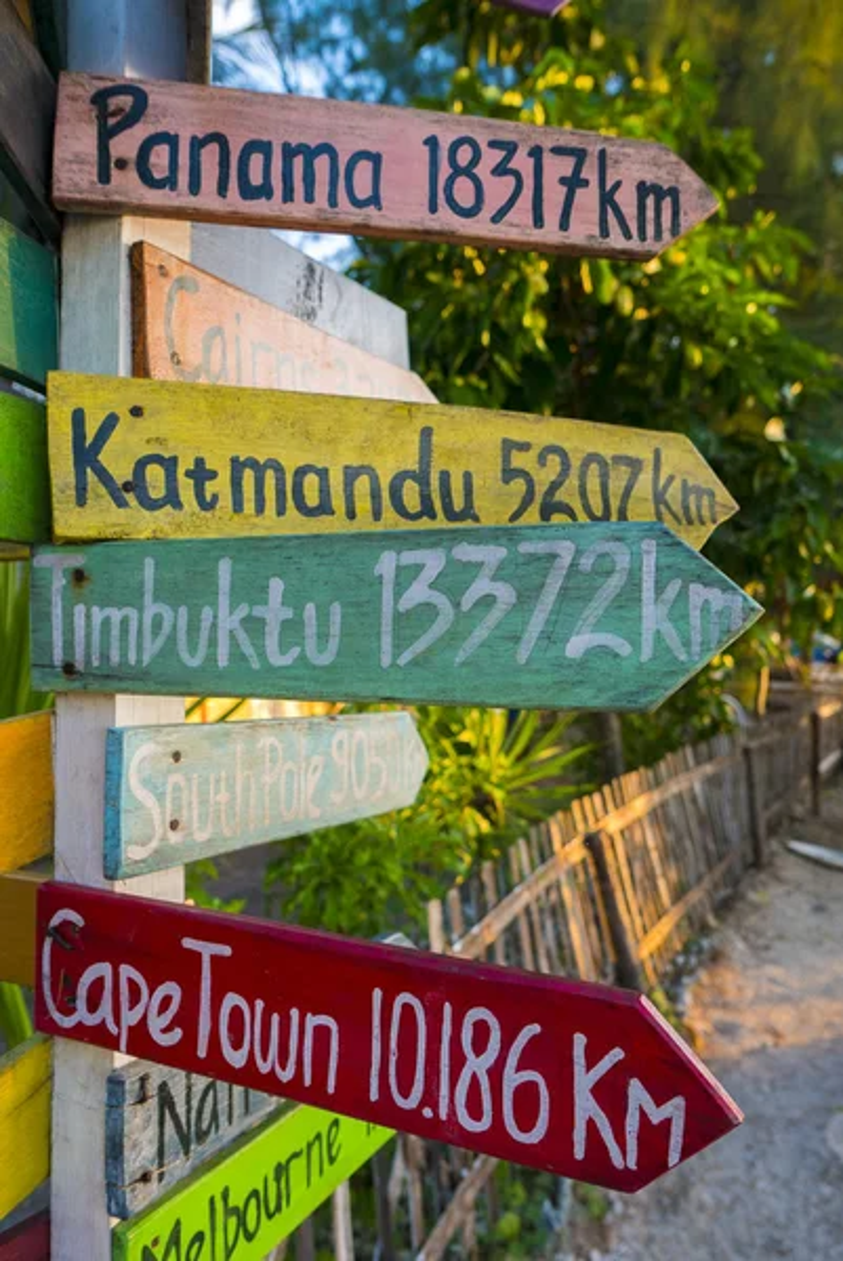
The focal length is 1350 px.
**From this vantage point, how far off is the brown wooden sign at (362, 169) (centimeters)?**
Somewhere near 114.6 centimeters.

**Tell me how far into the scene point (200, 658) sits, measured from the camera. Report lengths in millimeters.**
About 1079 millimeters from the camera.

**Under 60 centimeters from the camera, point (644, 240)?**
no

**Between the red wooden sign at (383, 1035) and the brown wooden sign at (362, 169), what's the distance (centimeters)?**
It comes to 70.9 centimeters.

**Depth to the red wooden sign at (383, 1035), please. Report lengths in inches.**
Roughly 40.0 inches from the viewpoint.

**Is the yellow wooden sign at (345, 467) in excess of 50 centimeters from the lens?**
yes

